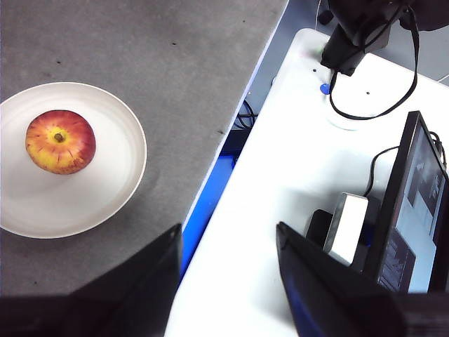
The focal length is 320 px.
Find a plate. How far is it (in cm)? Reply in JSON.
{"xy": [45, 205], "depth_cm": 37.8}
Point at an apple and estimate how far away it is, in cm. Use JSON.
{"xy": [59, 140], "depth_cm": 35.6}
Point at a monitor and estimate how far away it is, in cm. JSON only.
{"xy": [407, 259], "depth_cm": 31.8}
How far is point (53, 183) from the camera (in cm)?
38.8
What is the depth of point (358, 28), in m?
0.40
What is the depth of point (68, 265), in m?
0.36
